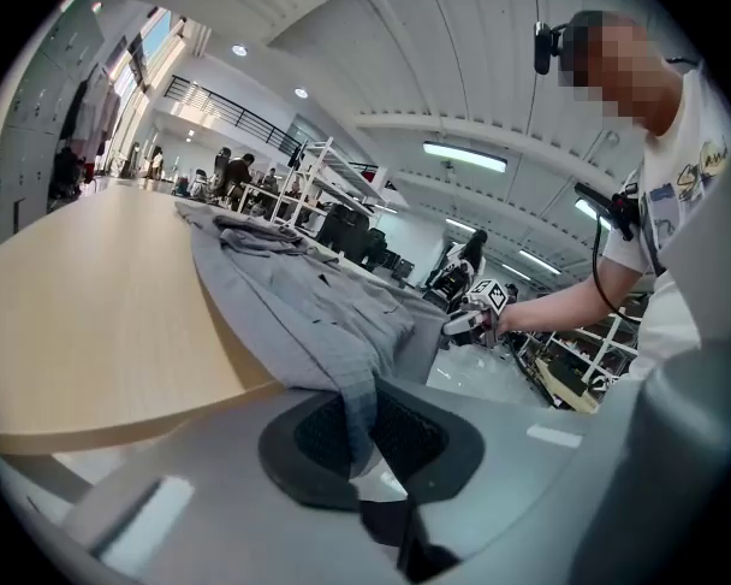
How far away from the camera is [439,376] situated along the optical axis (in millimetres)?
1788

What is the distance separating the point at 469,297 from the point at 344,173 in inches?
129.18

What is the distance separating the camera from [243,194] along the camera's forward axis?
2796mm

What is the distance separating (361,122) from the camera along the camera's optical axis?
2378mm

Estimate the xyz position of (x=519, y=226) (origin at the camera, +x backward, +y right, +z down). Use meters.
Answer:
(-3.369, 3.620, -1.508)

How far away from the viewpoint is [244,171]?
2.58 meters

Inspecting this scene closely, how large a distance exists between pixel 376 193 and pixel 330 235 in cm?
168.2

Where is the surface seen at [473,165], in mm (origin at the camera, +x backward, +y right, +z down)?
(-2434, 1838, -2135)

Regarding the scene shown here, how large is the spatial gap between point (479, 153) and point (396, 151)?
203.0 centimetres

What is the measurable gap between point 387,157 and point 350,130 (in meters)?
1.14

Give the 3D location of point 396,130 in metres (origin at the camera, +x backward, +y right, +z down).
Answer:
(-2.442, 0.542, -2.751)

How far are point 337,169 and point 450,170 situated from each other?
189.7cm

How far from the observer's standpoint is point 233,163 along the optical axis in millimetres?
2344

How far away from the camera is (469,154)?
1801 mm

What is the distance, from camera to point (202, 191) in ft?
10.31

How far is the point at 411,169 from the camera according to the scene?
11.996ft

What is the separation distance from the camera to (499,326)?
1.295 ft

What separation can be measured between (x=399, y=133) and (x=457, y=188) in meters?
1.75
